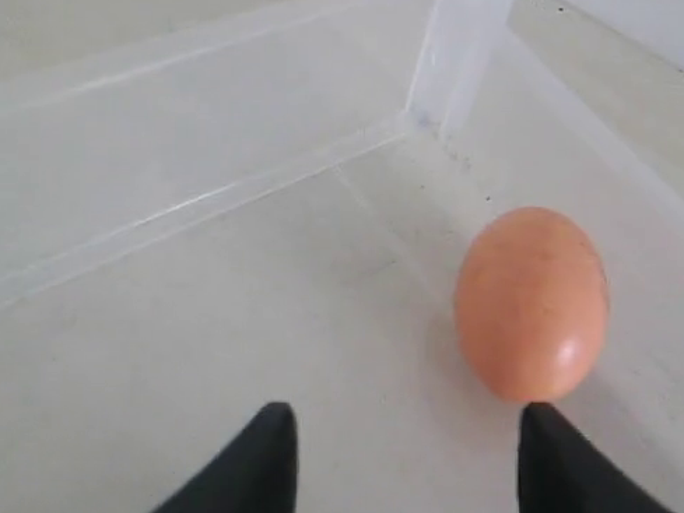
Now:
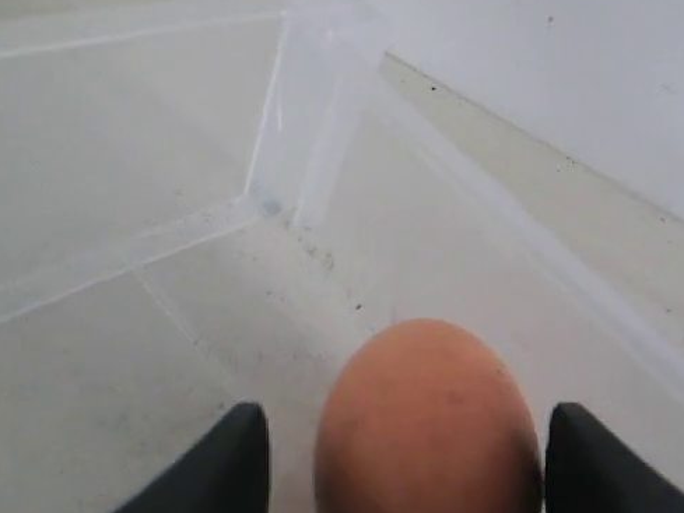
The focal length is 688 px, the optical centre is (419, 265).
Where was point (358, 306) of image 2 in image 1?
[488, 198]
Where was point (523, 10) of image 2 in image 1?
out of view
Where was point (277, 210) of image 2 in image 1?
[428, 124]
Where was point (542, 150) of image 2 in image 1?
[657, 65]
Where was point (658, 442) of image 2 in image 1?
out of view
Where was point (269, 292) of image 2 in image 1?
[423, 186]
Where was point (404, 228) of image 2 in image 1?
[528, 137]
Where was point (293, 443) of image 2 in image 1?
[440, 289]
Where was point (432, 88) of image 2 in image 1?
[560, 9]
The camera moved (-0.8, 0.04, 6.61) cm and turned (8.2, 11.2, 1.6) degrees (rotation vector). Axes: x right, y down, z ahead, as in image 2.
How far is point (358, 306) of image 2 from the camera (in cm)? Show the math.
In image 1: (488, 198)
Lens distortion: small
With the camera's turn undone = (488, 198) rotated by (-8.2, -11.2, -1.6) degrees = (352, 297)
Shift in y = 297 - 306 = -9 px, too small to triangulate
Estimated depth ≈ 19.7 cm
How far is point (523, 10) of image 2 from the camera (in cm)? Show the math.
In image 1: out of view, so can't triangulate
Estimated depth ≈ 26.6 cm
